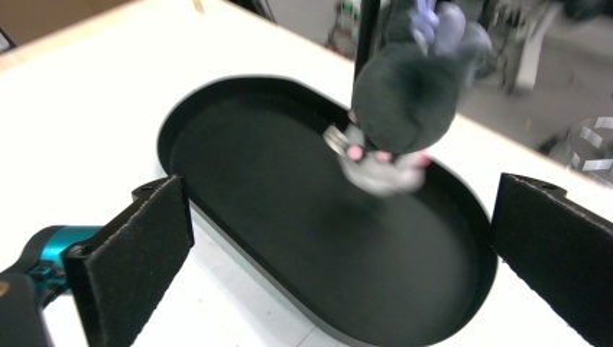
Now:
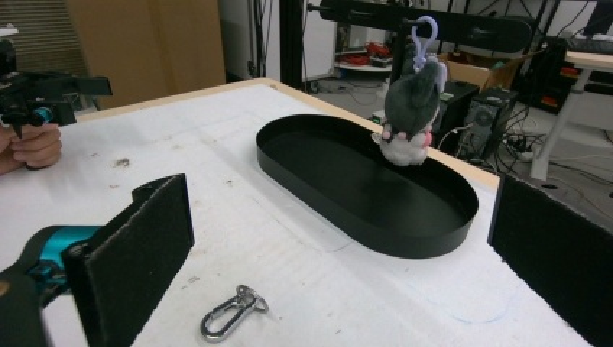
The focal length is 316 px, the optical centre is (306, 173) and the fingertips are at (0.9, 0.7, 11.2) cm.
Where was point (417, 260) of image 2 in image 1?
out of view
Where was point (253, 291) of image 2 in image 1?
out of view
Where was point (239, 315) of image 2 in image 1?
out of view
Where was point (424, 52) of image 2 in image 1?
[431, 3]
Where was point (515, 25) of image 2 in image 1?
out of view
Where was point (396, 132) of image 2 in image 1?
[373, 149]
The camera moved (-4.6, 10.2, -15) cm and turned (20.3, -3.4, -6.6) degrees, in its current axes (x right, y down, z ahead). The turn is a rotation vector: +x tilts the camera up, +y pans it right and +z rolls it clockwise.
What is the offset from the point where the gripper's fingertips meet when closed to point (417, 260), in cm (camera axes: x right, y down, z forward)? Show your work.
In image 1: out of view, so can't triangulate
Depth by eye ≈ 29.0 cm
Right of the camera ≈ 10.3 cm
Down from the camera ≈ 8.1 cm
From the fingertips = (right, down, depth) − fingertips = (10.3, 8.1, 29.0) − (0.9, 0.7, 11.2) = (9.4, 7.4, 17.8) cm
Between the fingers? no
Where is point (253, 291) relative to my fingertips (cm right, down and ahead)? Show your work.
In image 1: out of view, so can't triangulate
Depth by eye ≈ 25.2 cm
Right of the camera = (x − centre x) × depth / focal length = (253 − 306) × 25.2 / 316 = -4.2 cm
Down from the camera = (y − centre y) × depth / focal length = (291 − 173) × 25.2 / 316 = 9.4 cm
From the fingertips = (right, down, depth) − fingertips = (-4.2, 9.4, 25.2) − (0.9, 0.7, 11.2) = (-5.1, 8.7, 14.0) cm
Between the fingers? no
